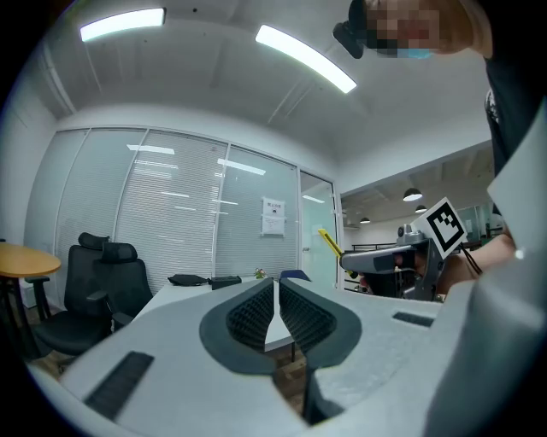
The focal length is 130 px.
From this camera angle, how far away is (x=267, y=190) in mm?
1629

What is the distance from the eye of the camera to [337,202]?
230.2cm

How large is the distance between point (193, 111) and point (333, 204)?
2726 mm

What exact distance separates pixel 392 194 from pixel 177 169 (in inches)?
257.33

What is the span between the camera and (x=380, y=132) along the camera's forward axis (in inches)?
64.53

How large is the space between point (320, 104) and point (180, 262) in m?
3.105

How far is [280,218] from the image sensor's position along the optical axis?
1.641 m

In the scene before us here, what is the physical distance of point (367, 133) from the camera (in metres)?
1.858

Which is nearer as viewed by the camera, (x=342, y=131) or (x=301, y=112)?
(x=301, y=112)

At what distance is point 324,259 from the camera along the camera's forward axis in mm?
1983

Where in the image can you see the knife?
(331,241)

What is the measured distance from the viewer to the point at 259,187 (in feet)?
5.193

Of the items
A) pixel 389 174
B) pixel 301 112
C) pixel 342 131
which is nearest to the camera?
pixel 389 174

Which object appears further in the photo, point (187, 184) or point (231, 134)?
point (231, 134)

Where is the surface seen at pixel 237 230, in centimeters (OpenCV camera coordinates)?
(-41.4, 14.0, 137.3)

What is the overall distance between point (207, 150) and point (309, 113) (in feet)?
6.557

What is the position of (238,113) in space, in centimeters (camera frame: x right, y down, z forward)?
(-56.2, -158.5, 160.4)

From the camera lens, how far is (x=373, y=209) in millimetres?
4993
